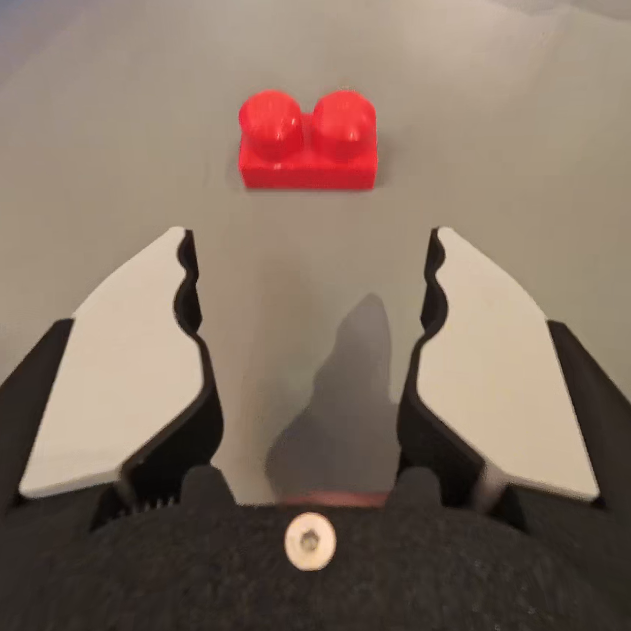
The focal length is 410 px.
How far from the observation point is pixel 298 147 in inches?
6.89

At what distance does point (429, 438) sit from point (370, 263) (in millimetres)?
120

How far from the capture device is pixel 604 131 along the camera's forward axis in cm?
19.8

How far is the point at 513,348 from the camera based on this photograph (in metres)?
0.083

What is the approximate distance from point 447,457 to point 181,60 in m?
0.245

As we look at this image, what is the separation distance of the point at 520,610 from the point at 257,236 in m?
0.165

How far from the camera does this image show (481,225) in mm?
188

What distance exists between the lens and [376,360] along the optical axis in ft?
0.575

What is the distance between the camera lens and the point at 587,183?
0.192 meters

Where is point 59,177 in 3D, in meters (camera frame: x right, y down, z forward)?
(-0.130, -0.072, 0.199)

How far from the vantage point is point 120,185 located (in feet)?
0.649

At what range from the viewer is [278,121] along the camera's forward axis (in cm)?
16.1

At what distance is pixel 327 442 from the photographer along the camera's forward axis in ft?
0.554

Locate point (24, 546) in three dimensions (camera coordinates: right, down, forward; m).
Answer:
(-0.037, 0.028, 0.057)

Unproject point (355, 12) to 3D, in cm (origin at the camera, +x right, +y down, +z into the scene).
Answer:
(2.4, -18.4, 22.2)
